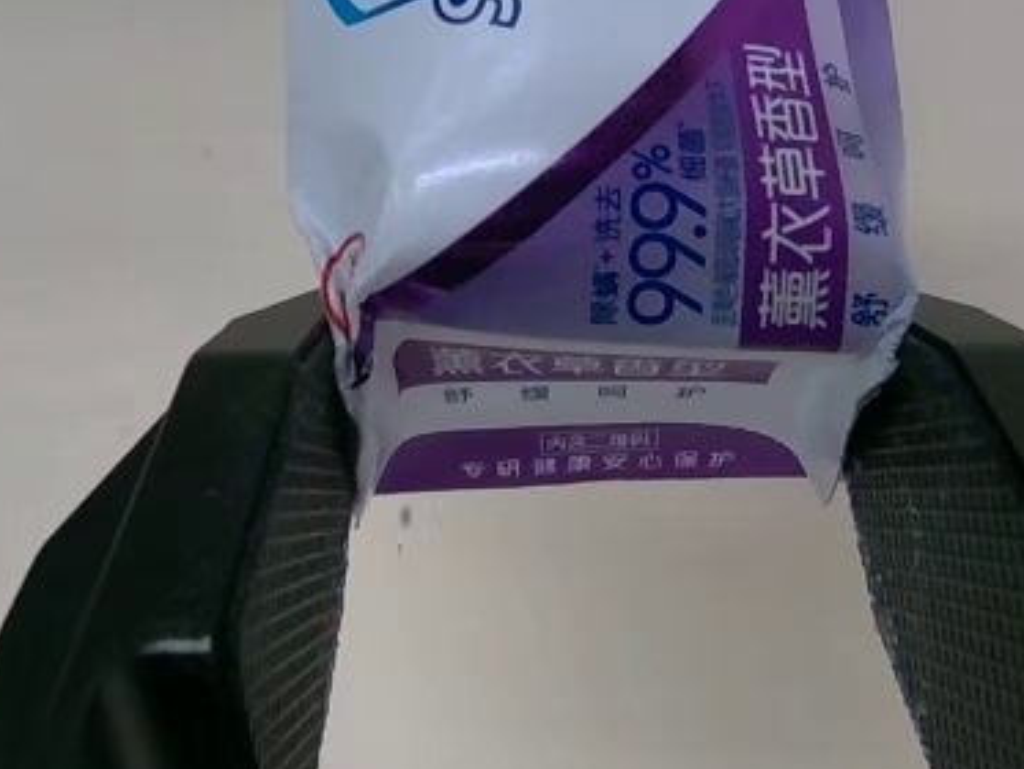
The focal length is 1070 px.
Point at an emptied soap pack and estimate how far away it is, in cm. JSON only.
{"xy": [599, 100], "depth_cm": 7.9}
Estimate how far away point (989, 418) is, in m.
0.072
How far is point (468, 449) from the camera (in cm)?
9.1
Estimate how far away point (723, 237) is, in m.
0.077
